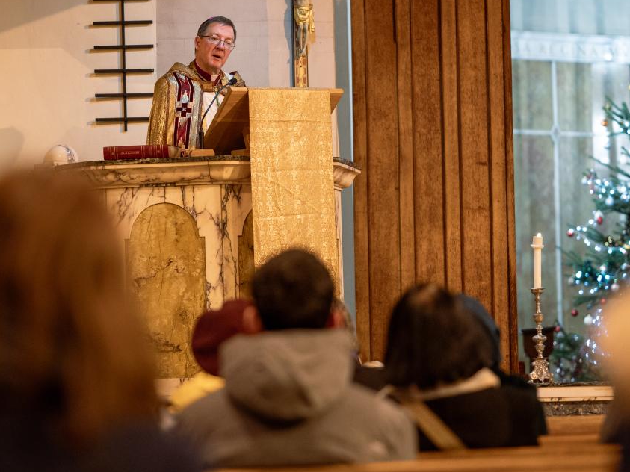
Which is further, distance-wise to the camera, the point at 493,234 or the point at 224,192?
the point at 493,234

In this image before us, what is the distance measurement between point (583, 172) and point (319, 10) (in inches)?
468

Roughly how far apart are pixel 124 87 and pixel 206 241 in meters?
6.65

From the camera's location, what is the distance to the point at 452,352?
5.72m

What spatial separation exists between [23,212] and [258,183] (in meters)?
10.3

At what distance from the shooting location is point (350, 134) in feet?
68.9

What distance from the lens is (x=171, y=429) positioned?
348cm

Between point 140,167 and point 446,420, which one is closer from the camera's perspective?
point 446,420

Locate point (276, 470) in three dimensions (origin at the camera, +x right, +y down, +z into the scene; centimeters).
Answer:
(-7, 43, 501)

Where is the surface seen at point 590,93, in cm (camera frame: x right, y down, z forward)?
(332, -172, 3291)

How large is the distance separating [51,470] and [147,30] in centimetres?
1722

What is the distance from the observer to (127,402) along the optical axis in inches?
115

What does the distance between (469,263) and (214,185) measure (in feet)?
27.9

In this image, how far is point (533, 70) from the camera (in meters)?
32.5

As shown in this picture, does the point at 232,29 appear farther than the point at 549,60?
No

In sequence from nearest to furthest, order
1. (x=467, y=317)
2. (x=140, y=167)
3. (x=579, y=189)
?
(x=467, y=317) → (x=140, y=167) → (x=579, y=189)

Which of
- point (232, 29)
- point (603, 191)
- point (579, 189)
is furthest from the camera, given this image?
point (579, 189)

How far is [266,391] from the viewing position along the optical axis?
5007 millimetres

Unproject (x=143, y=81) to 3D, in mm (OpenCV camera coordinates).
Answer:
(-1264, -1141, 19953)

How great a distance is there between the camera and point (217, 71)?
56.6 ft

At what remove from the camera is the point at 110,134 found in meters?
19.8

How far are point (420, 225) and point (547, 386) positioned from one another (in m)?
7.03

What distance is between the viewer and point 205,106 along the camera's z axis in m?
17.1
